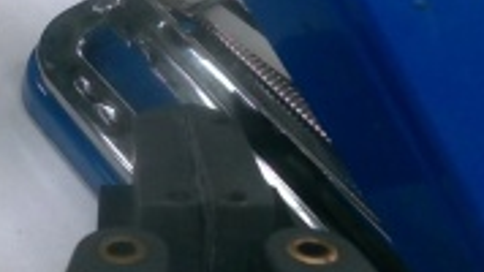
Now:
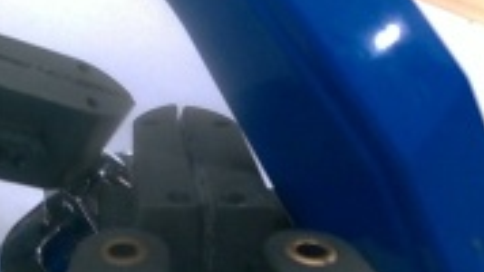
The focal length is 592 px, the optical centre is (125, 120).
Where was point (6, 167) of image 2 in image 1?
moved
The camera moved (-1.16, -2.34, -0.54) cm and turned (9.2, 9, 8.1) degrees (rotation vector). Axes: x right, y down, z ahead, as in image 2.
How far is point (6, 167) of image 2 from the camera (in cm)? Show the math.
In image 1: it moved, so can't triangulate
Depth by eye ≈ 11.1 cm
